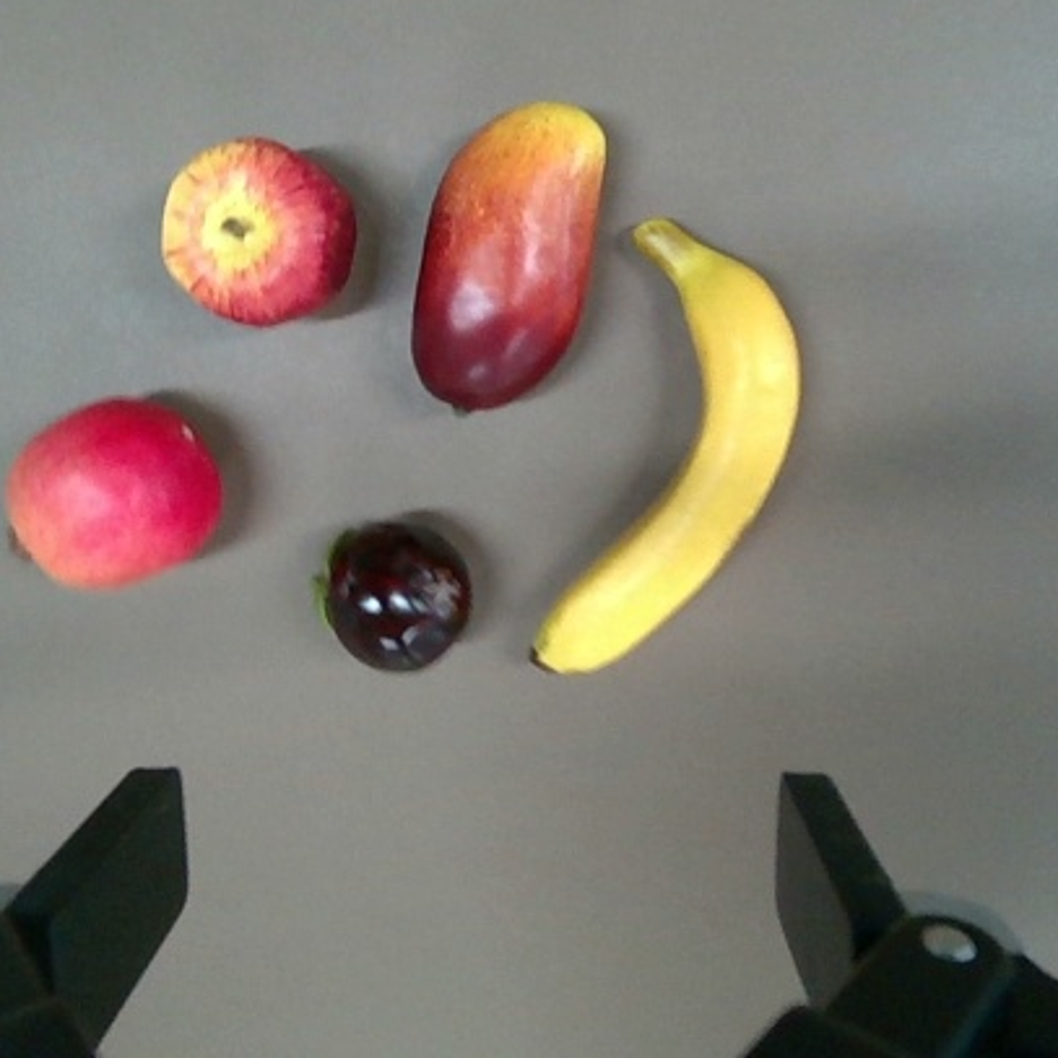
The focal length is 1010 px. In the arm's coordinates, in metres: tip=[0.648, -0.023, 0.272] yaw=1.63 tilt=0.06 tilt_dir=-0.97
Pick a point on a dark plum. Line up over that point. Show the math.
Dark plum: pixel (399, 599)
Spot straight below the gripper: (555, 511)
Gap right in the picture ≈ -0.060 m
Gap up in the picture ≈ -0.025 m
Picture right, in the arm's axes = (cos(yaw), sin(yaw)) = (cos(1.63), sin(1.63)) = (-0.059, 0.998)
Picture up, in the arm's axes = (-sin(yaw), cos(yaw)) = (-0.998, -0.059)
Move = gap right * picture right + gap up * picture up = -0.060 * (-0.059, 0.998) + (-0.025) * (-0.998, -0.059) = (0.028, -0.058) m
Target = tip + move = (0.648, -0.023) + (0.028, -0.058) = (0.676, -0.081) m
Length of the move = sqrt(0.028^2 + (-0.058)^2) = 0.064 m
Lined up to begin with (within 0.02 m)? 0.064 >= 0.02, so no
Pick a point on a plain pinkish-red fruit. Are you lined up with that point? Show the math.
Plain pinkish-red fruit: pixel (115, 492)
Spot straight below the gripper: (555, 511)
Gap right in the picture ≈ -0.163 m
Gap up in the picture ≈ 0.022 m
Picture right, in the arm's axes = (cos(yaw), sin(yaw)) = (cos(1.63), sin(1.63)) = (-0.059, 0.998)
Picture up, in the arm's axes = (-sin(yaw), cos(yaw)) = (-0.998, -0.059)
Move = gap right * picture right + gap up * picture up = -0.163 * (-0.059, 0.998) + 0.022 * (-0.998, -0.059) = (-0.012, -0.164) m
Target = tip + move = (0.648, -0.023) + (-0.012, -0.164) = (0.636, -0.187) m
Length of the move = sqrt((-0.012)^2 + (-0.164)^2) = 0.164 m
Lined up (within 0.02 m)? 0.164 >= 0.02, so no
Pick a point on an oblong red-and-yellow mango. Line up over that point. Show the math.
Oblong red-and-yellow mango: pixel (513, 253)
Spot straight below the gripper: (555, 511)
Gap right in the picture ≈ -0.011 m
Gap up in the picture ≈ 0.107 m
Picture right, in the arm's axes = (cos(yaw), sin(yaw)) = (cos(1.63), sin(1.63)) = (-0.059, 0.998)
Picture up, in the arm's axes = (-sin(yaw), cos(yaw)) = (-0.998, -0.059)
Move = gap right * picture right + gap up * picture up = -0.011 * (-0.059, 0.998) + 0.107 * (-0.998, -0.059) = (-0.106, -0.017) m
Target = tip + move = (0.648, -0.023) + (-0.106, -0.017) = (0.542, -0.040) m
Length of the move = sqrt((-0.106)^2 + (-0.017)^2) = 0.107 m
Lined up to begin with (within 0.02 m)? 0.107 >= 0.02, so no
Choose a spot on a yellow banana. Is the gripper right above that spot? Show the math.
Yellow banana: pixel (697, 458)
Spot straight below the gripper: (555, 511)
Gap right in the picture ≈ 0.058 m
Gap up in the picture ≈ 0.027 m
Picture right, in the arm's axes = (cos(yaw), sin(yaw)) = (cos(1.63), sin(1.63)) = (-0.059, 0.998)
Picture up, in the arm's axes = (-sin(yaw), cos(yaw)) = (-0.998, -0.059)
Move = gap right * picture right + gap up * picture up = 0.058 * (-0.059, 0.998) + 0.027 * (-0.998, -0.059) = (-0.030, 0.056) m
Target = tip + move = (0.648, -0.023) + (-0.030, 0.056) = (0.618, 0.033) m
Length of the move = sqrt((-0.030)^2 + 0.056^2) = 0.064 m
Lined up (within 0.02 m)? 0.064 >= 0.02, so no
